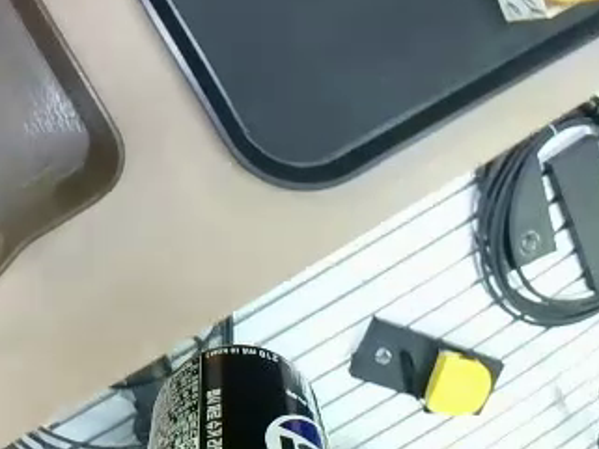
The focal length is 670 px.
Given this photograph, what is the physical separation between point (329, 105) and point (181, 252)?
13.2cm

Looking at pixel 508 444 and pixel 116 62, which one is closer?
pixel 116 62

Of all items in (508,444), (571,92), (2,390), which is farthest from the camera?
(508,444)

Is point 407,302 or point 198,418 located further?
point 407,302

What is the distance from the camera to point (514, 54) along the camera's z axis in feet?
1.45

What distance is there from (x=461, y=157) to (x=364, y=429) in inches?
12.87

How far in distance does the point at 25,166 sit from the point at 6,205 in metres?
0.03

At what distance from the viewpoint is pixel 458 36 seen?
0.43m

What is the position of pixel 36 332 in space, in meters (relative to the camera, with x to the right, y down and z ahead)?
(-0.173, 0.069, 0.415)

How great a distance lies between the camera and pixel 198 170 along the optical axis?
0.41m

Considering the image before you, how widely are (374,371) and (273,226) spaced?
9.94 inches

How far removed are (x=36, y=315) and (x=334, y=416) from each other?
33.8cm

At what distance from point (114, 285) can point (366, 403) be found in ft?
1.06

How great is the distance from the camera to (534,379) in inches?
27.31

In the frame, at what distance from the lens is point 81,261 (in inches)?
16.20

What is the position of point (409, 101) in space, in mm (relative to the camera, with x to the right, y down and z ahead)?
(72, -81, 433)

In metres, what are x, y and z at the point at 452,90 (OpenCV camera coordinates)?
(0.102, -0.091, 0.437)

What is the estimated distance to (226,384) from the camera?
0.15 meters

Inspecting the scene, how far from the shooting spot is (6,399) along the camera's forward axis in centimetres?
42.1

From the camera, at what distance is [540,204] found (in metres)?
0.63

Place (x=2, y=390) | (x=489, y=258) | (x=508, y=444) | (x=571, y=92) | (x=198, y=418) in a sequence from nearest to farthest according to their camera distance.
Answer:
(x=198, y=418) < (x=2, y=390) < (x=571, y=92) < (x=489, y=258) < (x=508, y=444)

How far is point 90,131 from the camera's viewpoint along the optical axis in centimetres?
39.0
